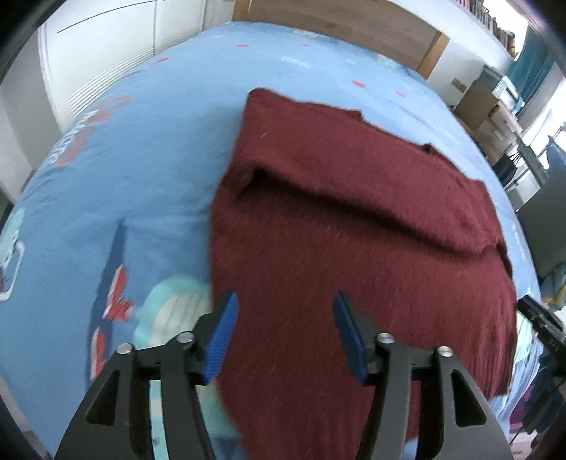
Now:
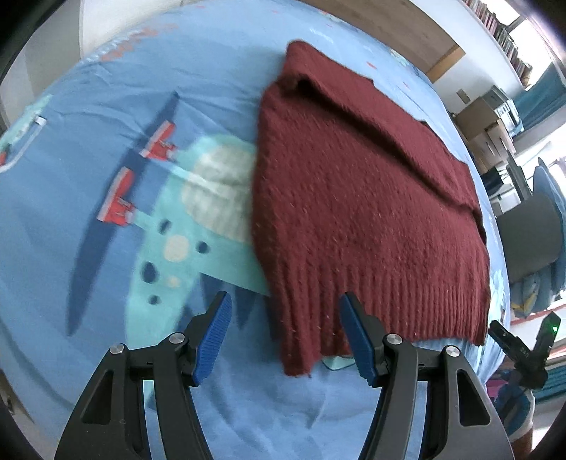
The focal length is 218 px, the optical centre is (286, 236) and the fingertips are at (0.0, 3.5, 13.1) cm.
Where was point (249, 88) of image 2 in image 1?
[199, 190]
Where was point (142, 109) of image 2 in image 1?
[94, 247]
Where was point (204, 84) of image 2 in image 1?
[149, 198]
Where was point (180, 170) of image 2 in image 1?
[142, 331]
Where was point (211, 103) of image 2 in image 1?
[157, 230]
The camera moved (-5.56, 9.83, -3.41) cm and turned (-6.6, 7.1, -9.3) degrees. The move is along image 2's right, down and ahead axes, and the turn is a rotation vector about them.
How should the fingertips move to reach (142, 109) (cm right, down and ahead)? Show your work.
In image 1: (94, 247)
Lens distortion: too large to triangulate
Depth by eye ≈ 16.5 cm
Right of the camera ≈ -15.5 cm
Down from the camera ≈ -13.7 cm
From the fingertips = (right, down, depth) - fingertips = (-15.5, -13.7, 16.5) - (0.0, 3.5, 13.1) = (-15.5, -17.2, 3.4) cm
Is that point where the fingertips would close? no
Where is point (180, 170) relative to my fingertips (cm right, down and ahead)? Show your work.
In image 1: (142, 331)
Lens distortion: too large to triangulate
Depth by eye ≈ 16.2 cm
Right of the camera ≈ -8.9 cm
Down from the camera ≈ -5.6 cm
From the fingertips = (right, down, depth) - fingertips = (-8.9, -5.6, 16.2) - (0.0, 3.5, 13.1) = (-8.9, -9.1, 3.1) cm
Is that point where the fingertips would close? no
